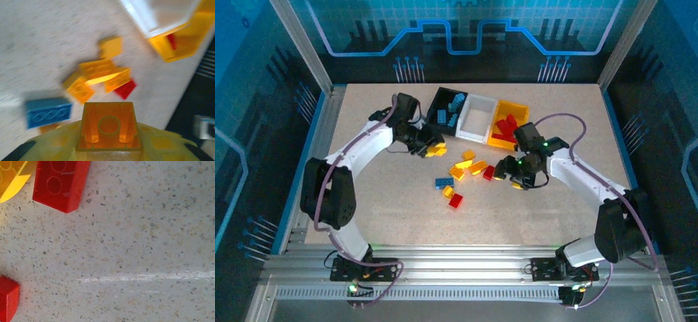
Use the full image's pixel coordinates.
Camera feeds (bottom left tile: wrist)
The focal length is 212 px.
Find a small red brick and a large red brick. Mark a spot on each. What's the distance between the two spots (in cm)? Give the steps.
Small red brick: at (1, 299), depth ≈ 23.1 cm
Large red brick: at (62, 171), depth ≈ 14.6 cm
Gap across the image ≈ 12.8 cm
Depth gap = 23.1 - 14.6 = 8.5 cm
Distance = sqrt(gap across the image^2 + depth gap^2) = sqrt(12.8^2 + 8.5^2) = 15.4 cm
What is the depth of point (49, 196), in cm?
15.7
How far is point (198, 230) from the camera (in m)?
0.145
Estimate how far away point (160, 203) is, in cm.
14.8
